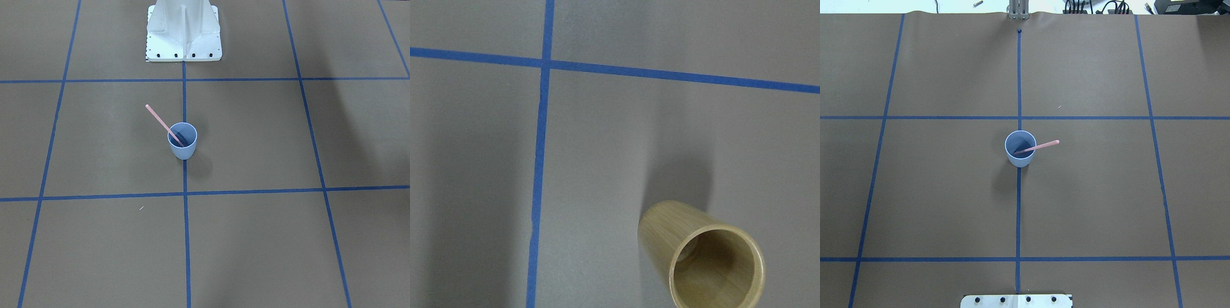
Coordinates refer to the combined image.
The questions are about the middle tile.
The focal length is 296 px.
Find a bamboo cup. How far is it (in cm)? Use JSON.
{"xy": [706, 263], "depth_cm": 32.9}
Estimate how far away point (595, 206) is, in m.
0.352
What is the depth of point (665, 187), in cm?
36.2
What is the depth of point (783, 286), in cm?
38.1
